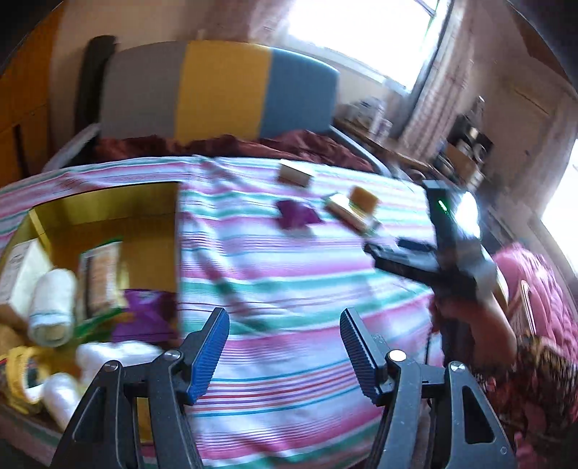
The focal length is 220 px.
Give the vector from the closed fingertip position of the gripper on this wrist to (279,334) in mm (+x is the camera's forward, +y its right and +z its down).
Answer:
(71, -4, 44)

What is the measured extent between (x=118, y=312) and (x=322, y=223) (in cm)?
31.1

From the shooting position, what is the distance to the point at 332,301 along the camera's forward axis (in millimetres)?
246

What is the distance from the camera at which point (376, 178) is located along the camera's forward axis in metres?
0.61

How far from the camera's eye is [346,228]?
1.210ft

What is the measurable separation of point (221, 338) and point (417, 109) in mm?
1913

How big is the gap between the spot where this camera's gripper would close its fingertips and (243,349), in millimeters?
85

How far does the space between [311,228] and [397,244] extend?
0.449ft

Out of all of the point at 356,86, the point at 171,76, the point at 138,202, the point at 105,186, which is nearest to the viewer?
the point at 138,202

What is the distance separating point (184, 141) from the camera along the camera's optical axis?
80.4 cm

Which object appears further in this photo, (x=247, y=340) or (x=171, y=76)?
(x=171, y=76)

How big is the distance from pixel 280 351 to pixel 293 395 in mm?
44

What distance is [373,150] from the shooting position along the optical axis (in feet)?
3.29

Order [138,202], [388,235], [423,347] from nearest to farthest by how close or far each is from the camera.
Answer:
1. [423,347]
2. [138,202]
3. [388,235]

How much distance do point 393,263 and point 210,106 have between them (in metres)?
0.93

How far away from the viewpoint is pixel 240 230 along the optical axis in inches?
11.51

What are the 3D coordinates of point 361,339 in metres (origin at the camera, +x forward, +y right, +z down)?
(0.088, 0.034, 0.039)

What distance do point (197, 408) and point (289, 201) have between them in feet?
0.94

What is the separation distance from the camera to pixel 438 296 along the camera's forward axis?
171 mm

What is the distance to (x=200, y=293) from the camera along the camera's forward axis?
21.2 centimetres

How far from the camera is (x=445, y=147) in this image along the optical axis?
163.2cm

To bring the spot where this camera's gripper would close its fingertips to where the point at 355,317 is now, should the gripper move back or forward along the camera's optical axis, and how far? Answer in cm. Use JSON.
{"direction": "back", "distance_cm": 2.7}

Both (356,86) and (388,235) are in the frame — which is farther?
(356,86)

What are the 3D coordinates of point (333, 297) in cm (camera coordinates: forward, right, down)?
(25.1, 5.8, 5.4)

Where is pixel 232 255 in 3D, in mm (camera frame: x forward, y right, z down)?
(262, -62, 5)

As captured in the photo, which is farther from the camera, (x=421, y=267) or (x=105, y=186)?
(x=105, y=186)

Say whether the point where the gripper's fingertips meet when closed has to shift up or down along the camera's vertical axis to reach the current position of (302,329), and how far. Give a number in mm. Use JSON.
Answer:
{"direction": "down", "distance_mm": 43}
